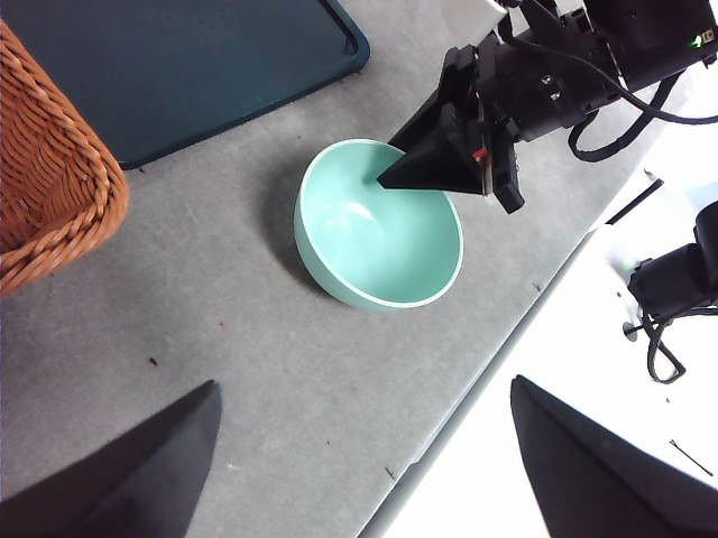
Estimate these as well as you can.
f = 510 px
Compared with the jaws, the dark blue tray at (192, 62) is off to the left.
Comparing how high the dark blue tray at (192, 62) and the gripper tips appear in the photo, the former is higher.
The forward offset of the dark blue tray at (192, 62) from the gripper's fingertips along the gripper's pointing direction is 29.0 centimetres.
